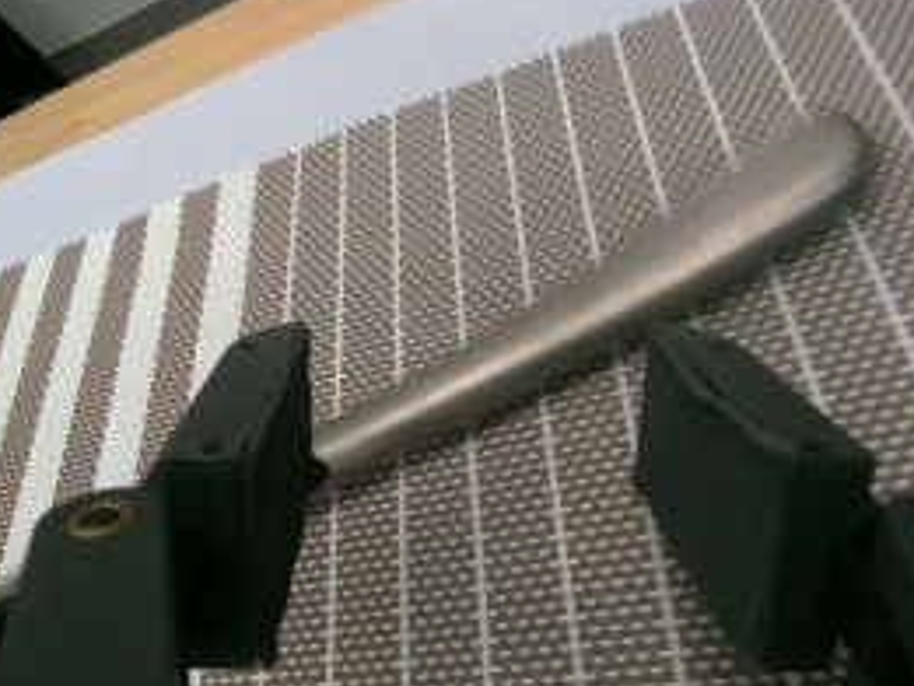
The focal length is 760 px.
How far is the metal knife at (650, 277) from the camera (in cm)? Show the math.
Physical size ≈ 10.0 cm
Edge pixels: (335, 471), (866, 145)
Apparent size = sqrt((866 - 335)^2 + (471 - 145)^2) = 623 px
Depth = focal length * physical size / apparent size = 760 * 10.0 / 623 = 12.2 cm
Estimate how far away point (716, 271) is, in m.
0.118
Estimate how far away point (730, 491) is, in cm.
7.4
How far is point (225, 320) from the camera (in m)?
0.169
